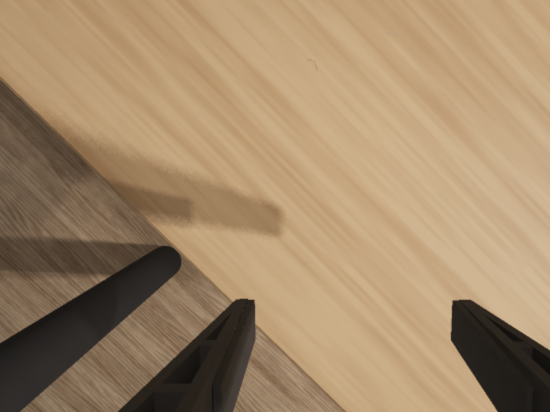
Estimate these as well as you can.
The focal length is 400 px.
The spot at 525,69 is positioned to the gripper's right.
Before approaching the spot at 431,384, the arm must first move 1.7 inches to the right and 2.5 inches down.
